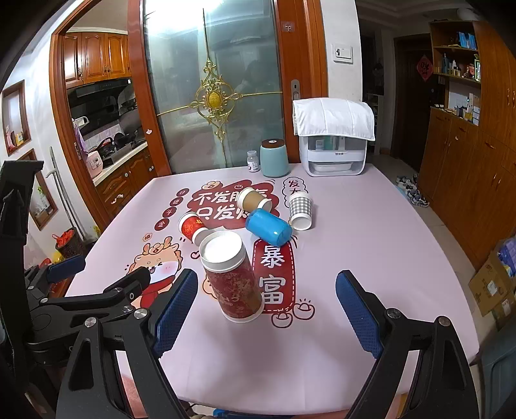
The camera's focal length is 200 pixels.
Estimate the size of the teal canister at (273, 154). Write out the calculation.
Real size: about 15.6 cm
Endpoints: (271, 138), (276, 177)
Apparent size = sqrt((276 - 271)^2 + (177 - 138)^2) = 39 px
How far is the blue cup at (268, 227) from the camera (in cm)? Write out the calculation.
Real size: about 11.8 cm
Endpoints: (249, 214), (288, 240)
Apparent size = sqrt((288 - 249)^2 + (240 - 214)^2) = 47 px
Depth = focal length * real size / apparent size = 200 * 11.8 / 47 = 50.2 cm
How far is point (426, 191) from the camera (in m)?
1.69
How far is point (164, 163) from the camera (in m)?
0.92
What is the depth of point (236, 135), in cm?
86.7
